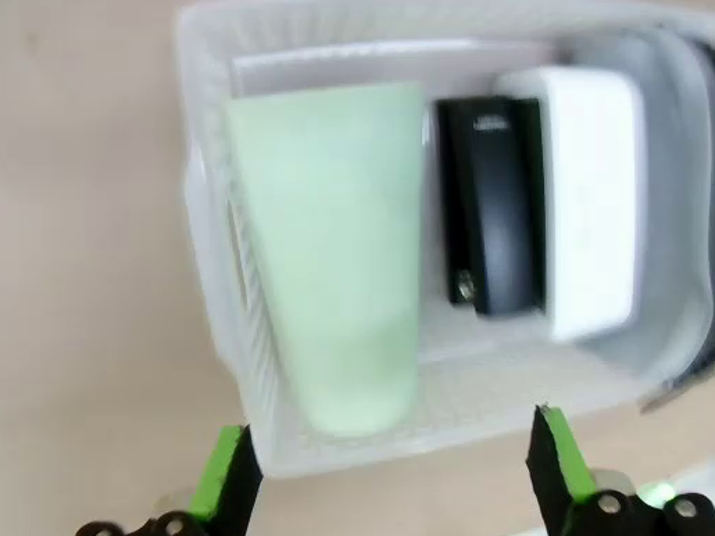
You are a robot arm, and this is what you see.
Q: what is distance of the surface at (368, 22) to the camera
a. 0.213 m
b. 0.333 m
A: a
Q: Work out how far the surface at (694, 222) is from the camera's viewpoint.
a. 0.217 m
b. 0.150 m
c. 0.104 m
A: a
Q: Where along the depth axis is the surface at (418, 190), counting from the camera?
a. 0.654 m
b. 0.132 m
c. 0.384 m
d. 0.225 m
A: d
Q: How far into the scene is the surface at (270, 213), counting from the camera?
a. 0.047 m
b. 0.100 m
c. 0.211 m
A: c
Q: depth of the surface at (113, 238)
a. 0.263 m
b. 0.111 m
c. 0.171 m
A: a
Q: Guess how far the surface at (690, 531) is from the lens.
a. 0.132 m
b. 0.043 m
c. 0.024 m
d. 0.075 m
A: d
Q: How far away from the viewer does the surface at (306, 522) sit?
a. 0.338 m
b. 0.531 m
A: a
